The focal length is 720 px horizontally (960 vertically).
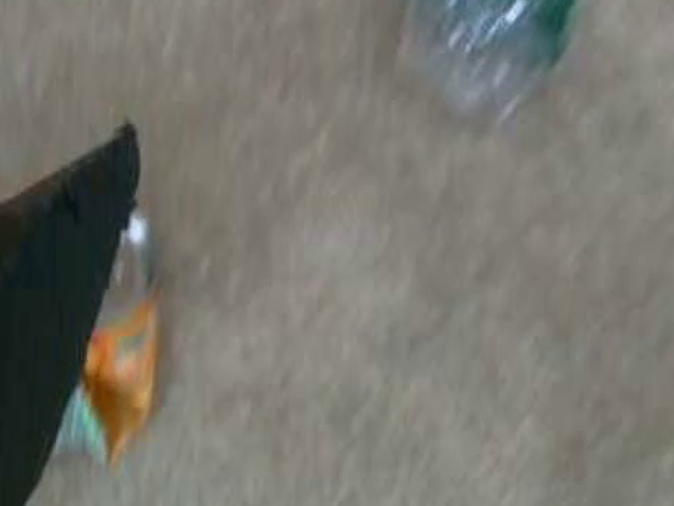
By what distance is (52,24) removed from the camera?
342 millimetres

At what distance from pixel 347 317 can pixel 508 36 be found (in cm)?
11.8

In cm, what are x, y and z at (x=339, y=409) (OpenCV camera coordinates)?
(0.2, 4.7, 30.1)

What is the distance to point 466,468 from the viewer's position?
0.291 m

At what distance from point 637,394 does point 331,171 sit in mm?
145

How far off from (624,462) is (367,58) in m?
0.167

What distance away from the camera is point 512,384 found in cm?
29.3

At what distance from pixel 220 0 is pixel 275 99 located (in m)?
0.047

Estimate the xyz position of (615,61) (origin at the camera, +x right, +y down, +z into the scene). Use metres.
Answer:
(0.124, -0.064, 0.307)

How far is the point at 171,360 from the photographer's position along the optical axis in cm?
31.3

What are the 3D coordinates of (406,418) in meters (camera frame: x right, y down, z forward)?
(0.029, 0.050, 0.297)

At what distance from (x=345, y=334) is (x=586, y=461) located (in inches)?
4.07

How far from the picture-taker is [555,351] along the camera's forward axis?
0.293 metres

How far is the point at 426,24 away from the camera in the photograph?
323mm

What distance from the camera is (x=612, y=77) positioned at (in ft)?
1.003

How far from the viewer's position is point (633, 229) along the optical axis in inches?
11.63

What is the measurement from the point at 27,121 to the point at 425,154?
18.3 centimetres

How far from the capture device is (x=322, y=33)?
1.073 ft
